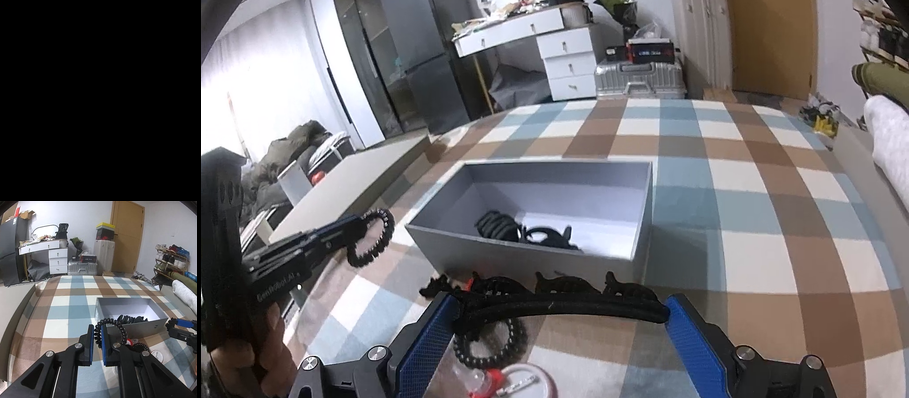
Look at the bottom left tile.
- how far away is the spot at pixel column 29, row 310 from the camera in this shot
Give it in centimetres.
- 23.8 cm
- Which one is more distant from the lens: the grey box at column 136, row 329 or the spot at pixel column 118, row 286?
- The spot at pixel column 118, row 286
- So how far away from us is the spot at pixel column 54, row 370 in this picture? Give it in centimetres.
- 5.3 cm
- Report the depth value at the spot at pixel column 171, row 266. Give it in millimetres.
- 1060 mm
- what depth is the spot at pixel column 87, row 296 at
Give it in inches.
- 14.1 in
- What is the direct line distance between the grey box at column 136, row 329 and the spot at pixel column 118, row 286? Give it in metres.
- 0.327 m
